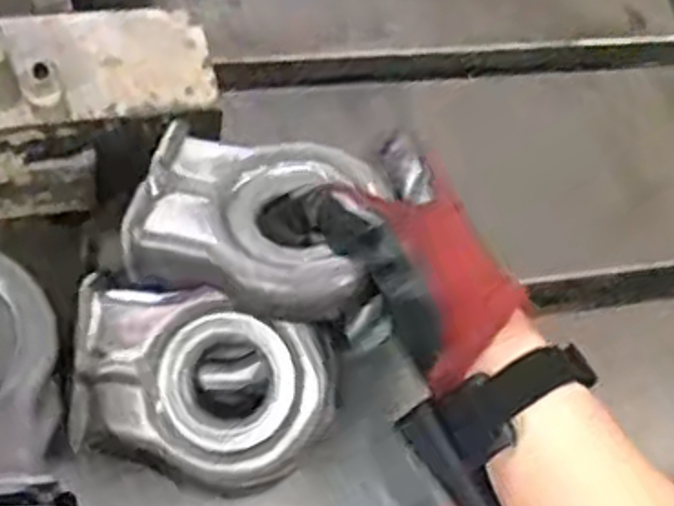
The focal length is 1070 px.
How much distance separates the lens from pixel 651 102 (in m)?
0.73

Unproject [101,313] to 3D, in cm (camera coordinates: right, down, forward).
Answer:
(-11.6, 3.0, 53.6)

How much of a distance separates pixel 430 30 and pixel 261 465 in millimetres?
374

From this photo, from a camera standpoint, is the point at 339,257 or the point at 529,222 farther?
the point at 529,222

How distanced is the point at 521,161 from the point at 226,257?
272 millimetres

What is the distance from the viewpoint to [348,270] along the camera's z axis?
50.7 cm

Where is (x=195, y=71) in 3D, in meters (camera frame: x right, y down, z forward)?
(-0.072, -0.093, 0.565)

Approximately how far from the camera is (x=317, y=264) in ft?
1.68

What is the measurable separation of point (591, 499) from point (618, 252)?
313 mm

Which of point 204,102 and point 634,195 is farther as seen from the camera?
point 634,195

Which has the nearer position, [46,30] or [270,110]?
[46,30]

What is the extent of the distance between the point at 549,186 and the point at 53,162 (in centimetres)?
32.4

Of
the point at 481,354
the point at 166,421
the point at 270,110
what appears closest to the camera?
the point at 481,354

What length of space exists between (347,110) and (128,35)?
0.525 ft

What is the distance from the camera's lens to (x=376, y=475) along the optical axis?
58.1 cm

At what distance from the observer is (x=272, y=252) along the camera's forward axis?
516 millimetres

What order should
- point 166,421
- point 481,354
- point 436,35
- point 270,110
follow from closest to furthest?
point 481,354
point 166,421
point 270,110
point 436,35

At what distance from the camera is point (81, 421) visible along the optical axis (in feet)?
1.74

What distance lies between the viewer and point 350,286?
1.664 feet

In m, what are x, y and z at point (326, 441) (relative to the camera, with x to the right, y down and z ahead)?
(-0.005, 0.103, 0.583)

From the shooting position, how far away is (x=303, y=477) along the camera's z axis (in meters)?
0.58

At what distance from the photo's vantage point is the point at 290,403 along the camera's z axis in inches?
20.56

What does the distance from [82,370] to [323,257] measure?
0.424 ft
